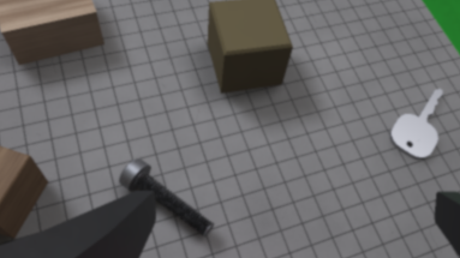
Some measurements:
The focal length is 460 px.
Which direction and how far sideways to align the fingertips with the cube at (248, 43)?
Maybe 0.7 inches to the left.
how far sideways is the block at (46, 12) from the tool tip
4.8 inches to the left to line up with the block at (46, 12).
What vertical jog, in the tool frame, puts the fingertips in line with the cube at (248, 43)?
Jog 1.8 inches up.
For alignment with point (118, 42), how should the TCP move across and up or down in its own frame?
Slide 3.7 inches to the left and 1.8 inches up.
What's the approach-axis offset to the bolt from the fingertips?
2.9 inches from the fingertips.
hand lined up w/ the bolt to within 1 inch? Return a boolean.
False
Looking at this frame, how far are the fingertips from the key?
Close to 5.8 inches.
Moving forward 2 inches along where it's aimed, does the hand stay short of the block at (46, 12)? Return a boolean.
True
